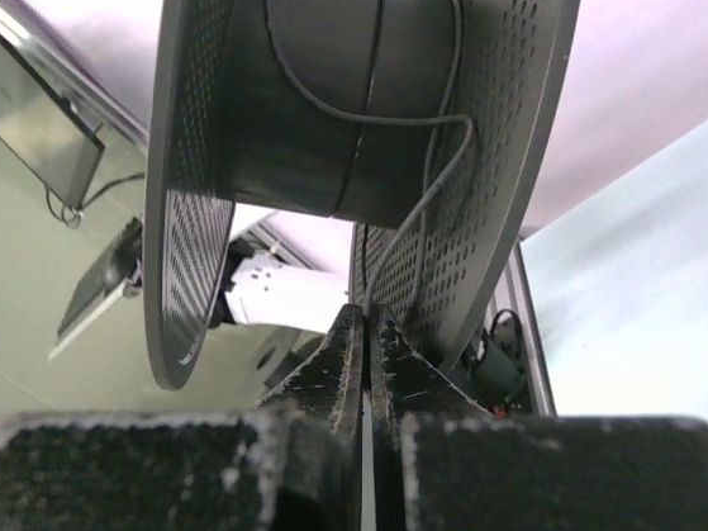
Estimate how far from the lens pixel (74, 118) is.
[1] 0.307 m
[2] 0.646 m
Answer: [2]
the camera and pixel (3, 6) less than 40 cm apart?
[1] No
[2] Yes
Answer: [1]
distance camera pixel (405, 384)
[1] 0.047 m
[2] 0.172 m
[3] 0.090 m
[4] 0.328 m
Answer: [3]
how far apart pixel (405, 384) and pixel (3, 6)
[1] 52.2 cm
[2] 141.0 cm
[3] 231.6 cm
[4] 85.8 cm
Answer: [4]
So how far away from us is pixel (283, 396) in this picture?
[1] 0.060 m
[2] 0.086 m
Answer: [2]
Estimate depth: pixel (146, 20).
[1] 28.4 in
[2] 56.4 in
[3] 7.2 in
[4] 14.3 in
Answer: [1]
